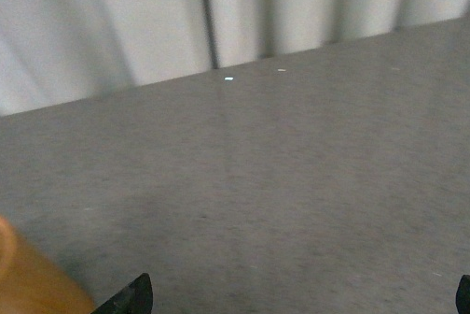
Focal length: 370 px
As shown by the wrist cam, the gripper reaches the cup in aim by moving down.
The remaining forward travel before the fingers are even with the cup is 3.7 inches.
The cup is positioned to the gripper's left.
